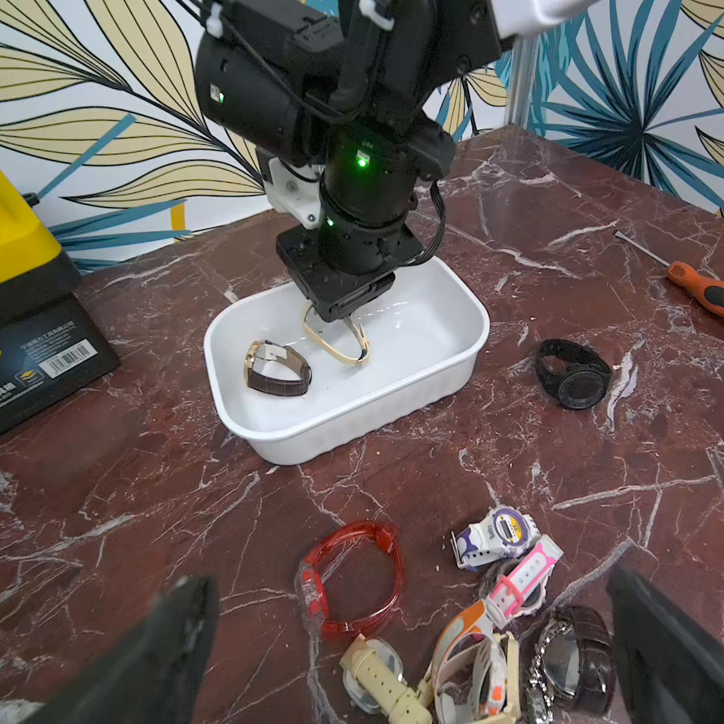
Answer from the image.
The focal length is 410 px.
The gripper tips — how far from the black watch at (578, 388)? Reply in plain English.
The fingertips are 319 millimetres from the black watch at (578, 388).

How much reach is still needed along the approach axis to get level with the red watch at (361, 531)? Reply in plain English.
Roughly 158 millimetres.

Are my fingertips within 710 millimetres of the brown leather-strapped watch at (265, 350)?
Yes

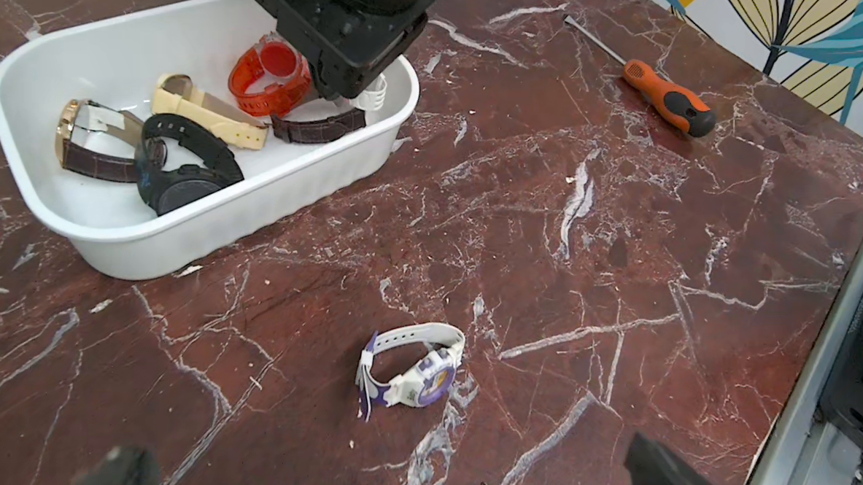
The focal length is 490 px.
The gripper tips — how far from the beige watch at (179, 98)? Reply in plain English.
The fingertips are 300 millimetres from the beige watch at (179, 98).

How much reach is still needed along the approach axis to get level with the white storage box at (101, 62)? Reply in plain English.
Roughly 273 millimetres.

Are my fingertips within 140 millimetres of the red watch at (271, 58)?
No

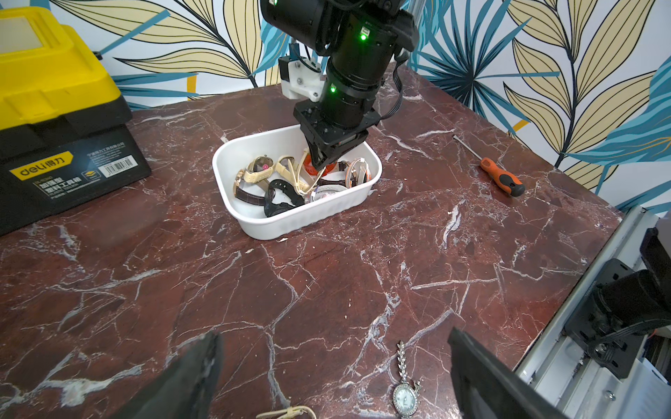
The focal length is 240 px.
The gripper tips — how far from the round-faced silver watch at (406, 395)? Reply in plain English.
The fingertips are 227 millimetres from the round-faced silver watch at (406, 395).

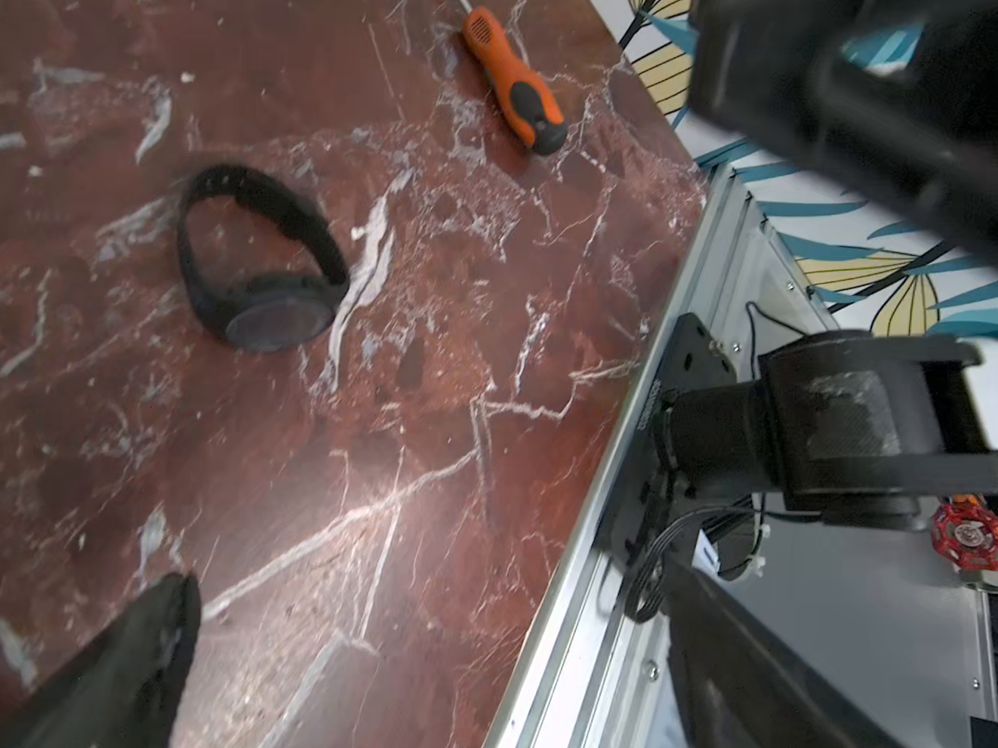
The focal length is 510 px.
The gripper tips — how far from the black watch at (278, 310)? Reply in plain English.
The fingertips are 123 millimetres from the black watch at (278, 310).

